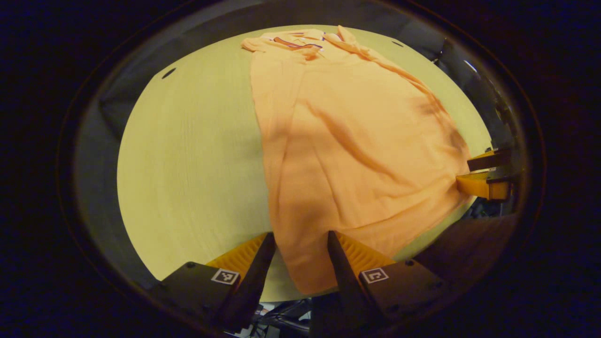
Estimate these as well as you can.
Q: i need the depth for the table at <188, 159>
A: About 15.5 cm
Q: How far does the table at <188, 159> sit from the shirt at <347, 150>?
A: About 19.7 cm
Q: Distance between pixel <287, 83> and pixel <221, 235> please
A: About 23.3 cm
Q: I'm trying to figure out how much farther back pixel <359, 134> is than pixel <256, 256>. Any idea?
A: About 5.9 cm
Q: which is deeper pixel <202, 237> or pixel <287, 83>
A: Pixel <287, 83>
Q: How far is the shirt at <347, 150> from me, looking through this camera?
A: About 15.4 cm
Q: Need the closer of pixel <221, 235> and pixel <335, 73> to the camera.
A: Pixel <221, 235>
